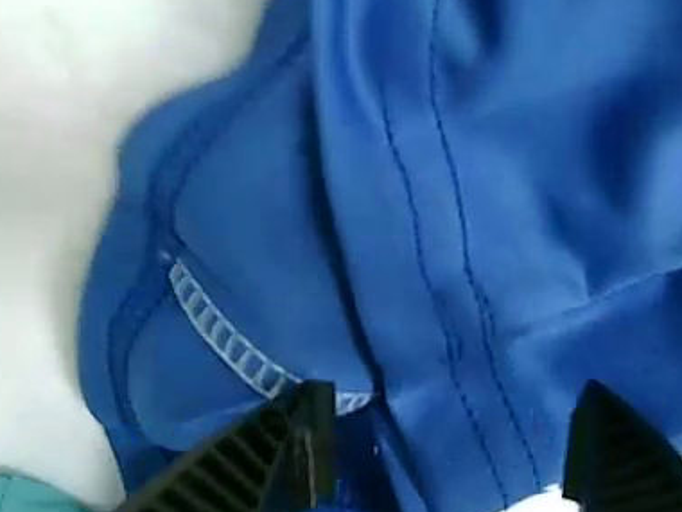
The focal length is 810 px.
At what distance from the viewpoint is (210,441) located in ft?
0.371

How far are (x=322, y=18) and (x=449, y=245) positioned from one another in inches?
1.81

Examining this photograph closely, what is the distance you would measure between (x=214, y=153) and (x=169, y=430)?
0.200 feet

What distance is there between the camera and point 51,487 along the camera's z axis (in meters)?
0.192

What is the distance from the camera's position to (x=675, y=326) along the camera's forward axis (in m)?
0.157

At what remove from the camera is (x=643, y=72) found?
12.9 cm

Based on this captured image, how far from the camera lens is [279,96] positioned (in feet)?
0.449

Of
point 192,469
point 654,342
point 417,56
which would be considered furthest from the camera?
point 654,342

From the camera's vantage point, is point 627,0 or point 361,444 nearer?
point 627,0

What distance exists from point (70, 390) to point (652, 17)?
136 mm

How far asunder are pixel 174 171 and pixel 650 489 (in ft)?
0.306

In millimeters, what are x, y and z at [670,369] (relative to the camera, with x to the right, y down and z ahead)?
(65, 22, 158)

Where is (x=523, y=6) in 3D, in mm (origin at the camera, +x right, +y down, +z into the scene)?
(27, -37, 122)

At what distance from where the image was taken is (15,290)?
0.163 metres

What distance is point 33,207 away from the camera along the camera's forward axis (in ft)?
0.504

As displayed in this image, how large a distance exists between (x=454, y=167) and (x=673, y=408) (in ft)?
0.222

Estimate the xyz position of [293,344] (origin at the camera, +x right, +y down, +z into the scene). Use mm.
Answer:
(-9, 17, 154)

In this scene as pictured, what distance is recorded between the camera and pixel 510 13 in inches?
4.85

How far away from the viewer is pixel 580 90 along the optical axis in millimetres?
131

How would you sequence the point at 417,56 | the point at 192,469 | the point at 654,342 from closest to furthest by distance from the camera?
the point at 192,469 < the point at 417,56 < the point at 654,342

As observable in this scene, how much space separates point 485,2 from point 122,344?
0.316 feet

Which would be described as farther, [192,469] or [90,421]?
[90,421]
